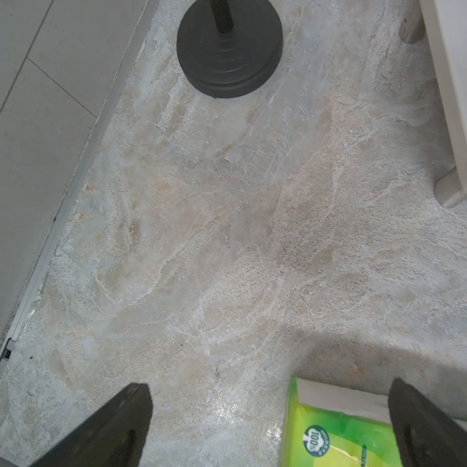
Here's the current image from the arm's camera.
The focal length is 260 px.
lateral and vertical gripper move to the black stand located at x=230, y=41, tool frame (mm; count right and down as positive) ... -40, -138
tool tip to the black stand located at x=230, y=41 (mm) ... 291
